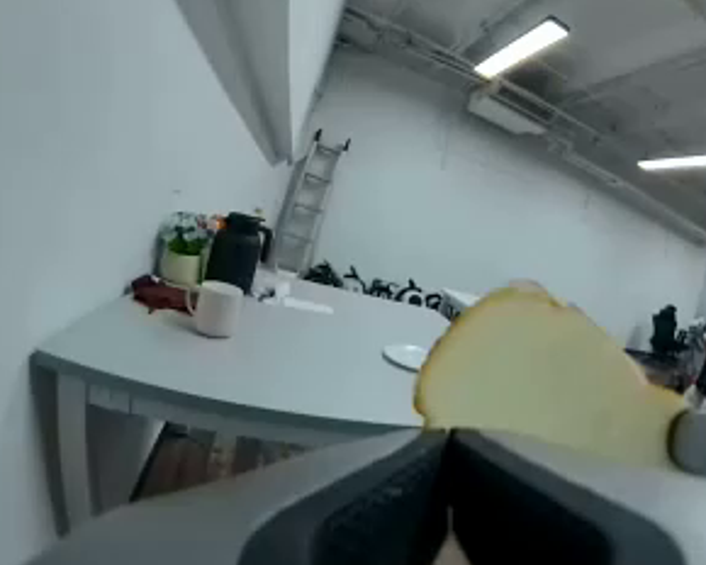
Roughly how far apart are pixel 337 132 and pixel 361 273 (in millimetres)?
1563

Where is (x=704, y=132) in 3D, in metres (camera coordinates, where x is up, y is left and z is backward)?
(1.799, -4.211, -2.958)

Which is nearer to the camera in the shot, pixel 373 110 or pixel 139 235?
pixel 139 235

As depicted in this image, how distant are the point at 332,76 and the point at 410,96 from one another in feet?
2.981

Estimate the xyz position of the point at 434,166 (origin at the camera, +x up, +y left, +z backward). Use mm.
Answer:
(1334, -911, -4004)

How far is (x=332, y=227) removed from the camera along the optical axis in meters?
3.950

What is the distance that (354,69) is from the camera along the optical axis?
146.11 inches

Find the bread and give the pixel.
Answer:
(541,371)

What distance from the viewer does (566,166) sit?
4.255 metres

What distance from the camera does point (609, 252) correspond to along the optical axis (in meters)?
4.527

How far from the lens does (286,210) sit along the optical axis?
3.814m

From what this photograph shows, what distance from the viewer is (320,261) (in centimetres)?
397.9

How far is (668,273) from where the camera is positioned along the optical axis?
4723 millimetres

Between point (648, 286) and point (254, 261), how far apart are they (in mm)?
6177

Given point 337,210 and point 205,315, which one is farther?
point 337,210

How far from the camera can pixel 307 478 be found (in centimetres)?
7.8

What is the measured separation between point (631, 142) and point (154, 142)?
5516 mm

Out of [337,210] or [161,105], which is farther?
[337,210]
